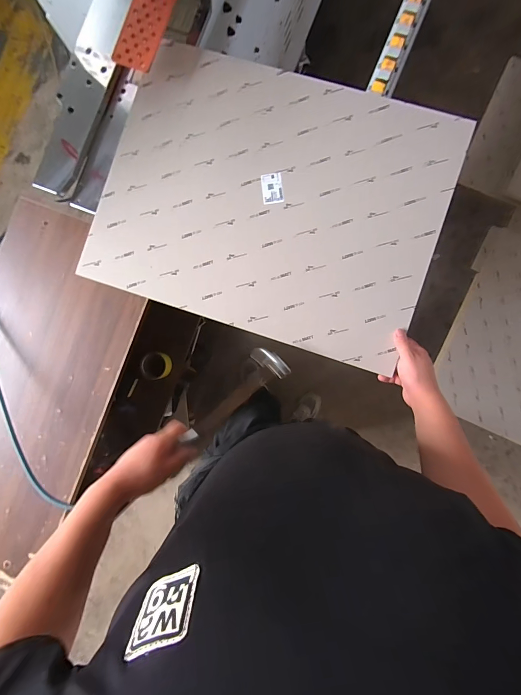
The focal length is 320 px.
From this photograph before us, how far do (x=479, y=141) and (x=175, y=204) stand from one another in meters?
1.077

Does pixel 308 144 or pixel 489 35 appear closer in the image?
pixel 308 144

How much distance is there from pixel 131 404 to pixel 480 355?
1.172 metres

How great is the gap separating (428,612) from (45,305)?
0.797 meters

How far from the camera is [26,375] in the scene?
69.7 cm

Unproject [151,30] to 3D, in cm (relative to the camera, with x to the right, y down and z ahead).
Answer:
(-20.8, -60.4, 61.3)

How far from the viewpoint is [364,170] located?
631 mm

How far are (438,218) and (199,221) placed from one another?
466mm

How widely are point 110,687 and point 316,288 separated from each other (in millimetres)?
578

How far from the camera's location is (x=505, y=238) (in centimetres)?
106.0

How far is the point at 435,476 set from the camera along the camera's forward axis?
1.638 feet

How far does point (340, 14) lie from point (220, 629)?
6.678 feet

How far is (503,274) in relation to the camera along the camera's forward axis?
1.073 metres

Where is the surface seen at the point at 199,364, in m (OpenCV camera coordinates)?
(-0.288, 0.078, 1.509)

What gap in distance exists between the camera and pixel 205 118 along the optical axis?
0.652 meters

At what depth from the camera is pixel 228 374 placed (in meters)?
1.512

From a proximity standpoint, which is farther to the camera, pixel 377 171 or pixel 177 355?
pixel 177 355

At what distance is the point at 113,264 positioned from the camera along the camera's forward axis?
2.166 feet

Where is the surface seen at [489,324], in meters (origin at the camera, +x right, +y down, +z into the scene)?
(0.761, -0.075, 1.067)

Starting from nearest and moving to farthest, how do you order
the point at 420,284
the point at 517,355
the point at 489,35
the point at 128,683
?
1. the point at 128,683
2. the point at 420,284
3. the point at 517,355
4. the point at 489,35

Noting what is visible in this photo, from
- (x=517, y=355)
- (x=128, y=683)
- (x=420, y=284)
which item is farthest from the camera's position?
(x=517, y=355)

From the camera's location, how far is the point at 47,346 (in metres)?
0.696

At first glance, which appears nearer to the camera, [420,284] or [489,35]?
[420,284]
